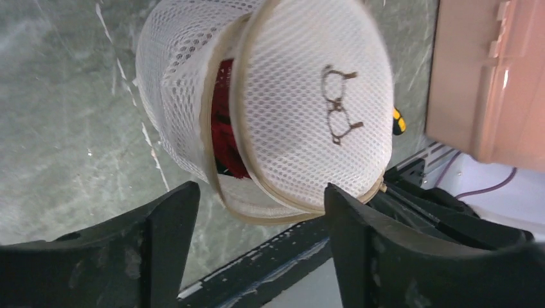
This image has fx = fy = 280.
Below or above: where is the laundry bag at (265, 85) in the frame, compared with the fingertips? above
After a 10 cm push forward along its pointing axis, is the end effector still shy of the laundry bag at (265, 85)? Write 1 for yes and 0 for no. 0
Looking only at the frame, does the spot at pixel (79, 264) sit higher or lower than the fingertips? lower
